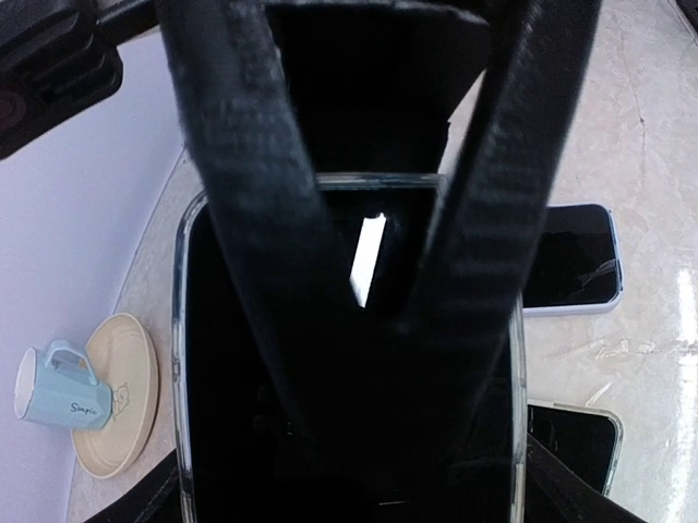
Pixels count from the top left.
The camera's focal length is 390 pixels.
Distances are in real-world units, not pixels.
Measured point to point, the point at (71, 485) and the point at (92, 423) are 16.2 cm apart.
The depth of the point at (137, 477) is 32.1 cm.
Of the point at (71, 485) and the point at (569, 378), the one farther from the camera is the point at (71, 485).
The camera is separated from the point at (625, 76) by 25.7 cm.
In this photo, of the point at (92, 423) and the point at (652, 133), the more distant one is the point at (92, 423).
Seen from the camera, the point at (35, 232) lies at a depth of 39.2 cm.
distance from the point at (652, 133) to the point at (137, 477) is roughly 57.7 cm
